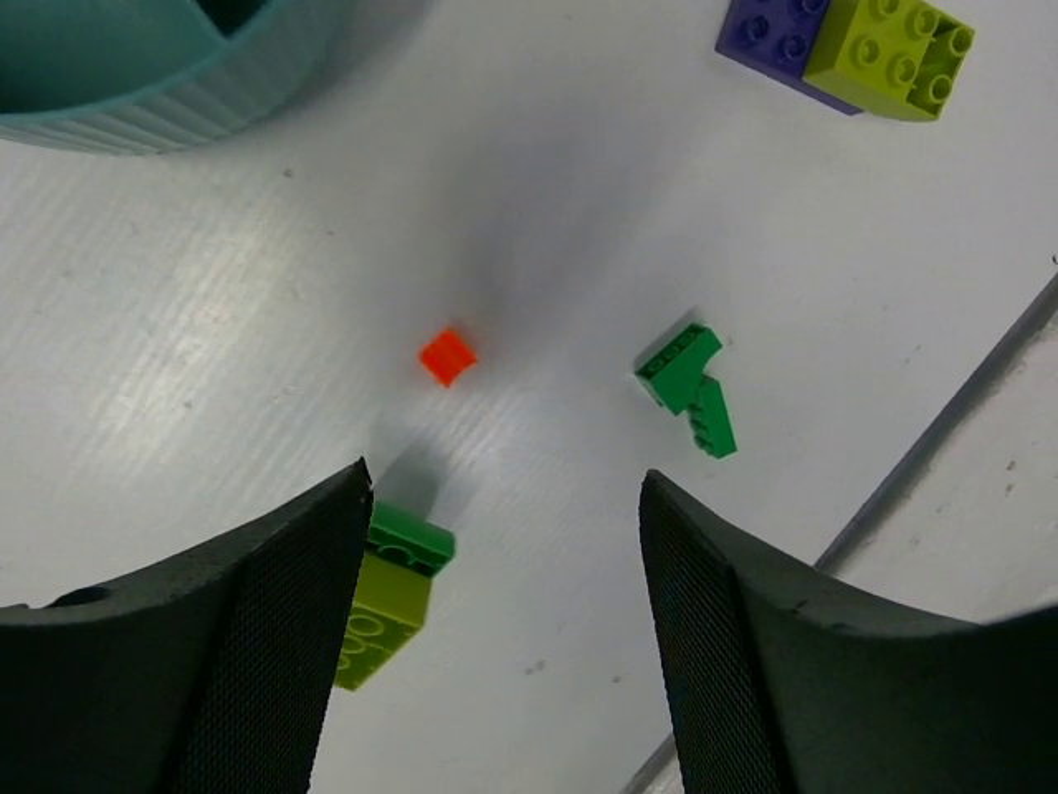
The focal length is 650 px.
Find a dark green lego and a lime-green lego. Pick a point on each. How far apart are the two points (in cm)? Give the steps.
Dark green lego: at (670, 376), depth ≈ 24.9 cm
Lime-green lego: at (886, 57), depth ≈ 22.0 cm
Gap in the image plane ≈ 12.8 cm
Depth gap = 24.9 - 22.0 = 2.9 cm
Distance = √(gap in the image plane² + depth gap²) = √(12.8² + 2.9²) = 13.1 cm
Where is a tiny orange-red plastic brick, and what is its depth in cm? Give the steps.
Position in the image: (447, 356)
Opposite edges: (433, 341), (462, 373)
Span in the image = √((462 - 433)² + (373 - 341)²) = 43 px
Actual span ≈ 1.6 cm
Depth = focal length × actual span / span in the image = 650 × 1.6 / 43 = 24.2 cm
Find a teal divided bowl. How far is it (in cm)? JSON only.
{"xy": [101, 75], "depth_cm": 18.1}
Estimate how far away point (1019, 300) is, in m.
0.29
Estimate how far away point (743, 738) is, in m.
0.08
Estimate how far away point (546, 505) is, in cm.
26.8
